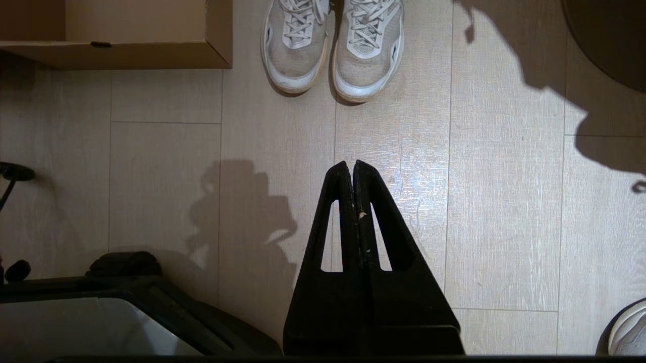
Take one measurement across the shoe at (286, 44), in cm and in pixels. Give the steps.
Actual size ≈ 11.1 cm
Endpoints: (261, 43), (327, 48)
Size in the image = √((327 − 261)² + (48 − 43)²) = 66 px
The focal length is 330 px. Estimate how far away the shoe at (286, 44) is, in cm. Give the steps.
Depth = focal length × actual size ÷ size in the image = 330 × 11.1 ÷ 66 = 55.5 cm
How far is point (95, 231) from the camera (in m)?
0.59
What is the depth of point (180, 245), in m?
0.59
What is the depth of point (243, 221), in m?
0.59
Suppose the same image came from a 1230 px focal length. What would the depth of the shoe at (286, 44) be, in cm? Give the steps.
Depth = focal length × actual size ÷ size in the image = 1230 × 11.1 ÷ 66 = 206.9 cm
